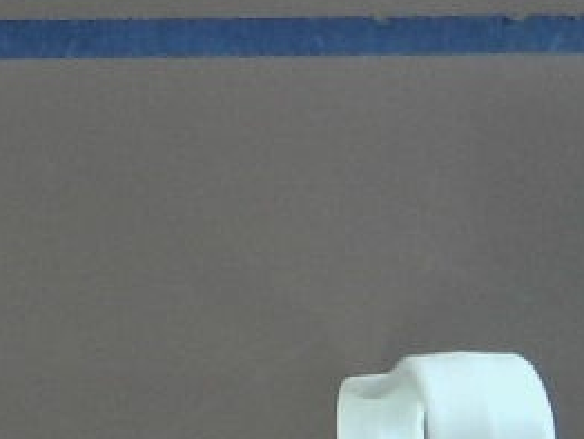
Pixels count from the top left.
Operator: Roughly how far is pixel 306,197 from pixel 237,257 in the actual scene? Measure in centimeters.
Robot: ~2.2 cm
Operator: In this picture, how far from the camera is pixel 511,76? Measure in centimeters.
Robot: ~26.0 cm
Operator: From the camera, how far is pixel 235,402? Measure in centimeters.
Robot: ~24.1 cm
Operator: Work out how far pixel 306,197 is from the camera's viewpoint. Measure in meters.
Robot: ~0.250 m
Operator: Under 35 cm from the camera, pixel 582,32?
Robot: yes
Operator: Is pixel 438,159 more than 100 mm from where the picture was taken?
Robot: yes
